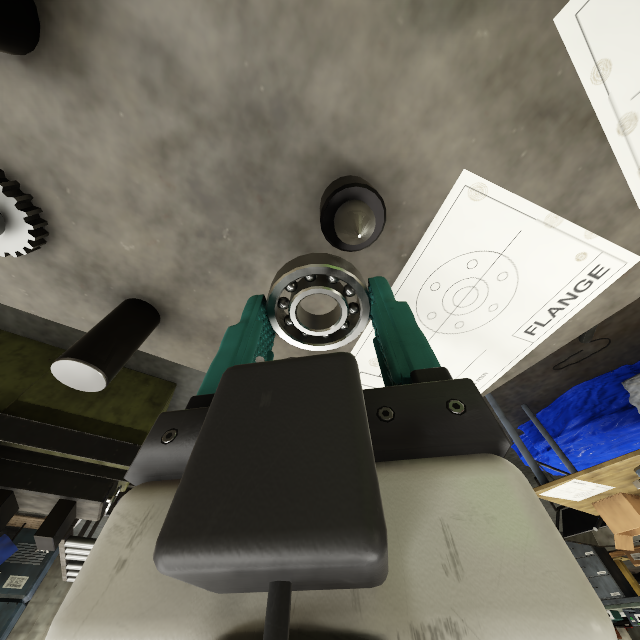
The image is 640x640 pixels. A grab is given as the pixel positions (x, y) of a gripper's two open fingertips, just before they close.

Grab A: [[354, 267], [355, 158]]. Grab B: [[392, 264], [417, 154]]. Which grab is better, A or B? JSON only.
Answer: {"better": "A", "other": "misses"}

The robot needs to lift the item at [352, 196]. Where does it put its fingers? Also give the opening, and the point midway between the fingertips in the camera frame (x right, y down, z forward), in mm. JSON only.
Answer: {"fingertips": [[322, 236], [387, 203]], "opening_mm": 50, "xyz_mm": [24, -70, 177]}

